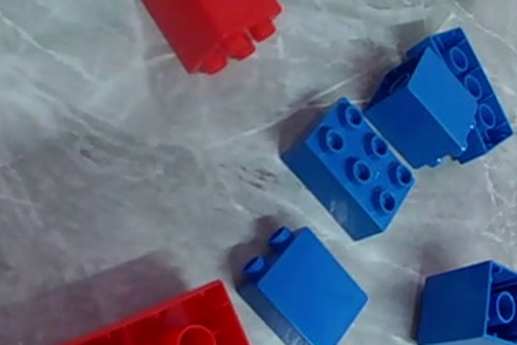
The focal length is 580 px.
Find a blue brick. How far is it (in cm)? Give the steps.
Location: (297, 288)
Edges: (269, 327), (336, 260)
Apparent size = sqrt((336 - 269)**2 + (327 - 260)**2) = 95 px
True size ~ 3.4 cm
Depth = focal length * true size / apparent size = 580 * 3.4 / 95 = 20.8 cm
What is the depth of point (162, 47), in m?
0.222
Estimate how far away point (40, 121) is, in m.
0.188
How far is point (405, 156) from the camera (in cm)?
26.1
